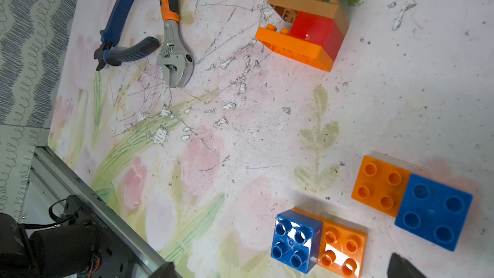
<question>What sign is the small blue brick seen at [434, 206]'s horizontal offset from centre if leftward counts as positive, positive or negative?</question>
<answer>negative</answer>
<question>Would a small move of the gripper to the camera's right take it farther from the orange brick seen at [380, 185]?</question>
<answer>no</answer>
<question>Which of the image's two halves, left or right, should you print if you want the orange brick seen at [380, 185] in the print?</question>
<answer>right</answer>
<question>Where should a highlight box go to cover the small blue brick seen at [434, 206], right or left?</question>
<answer>right</answer>
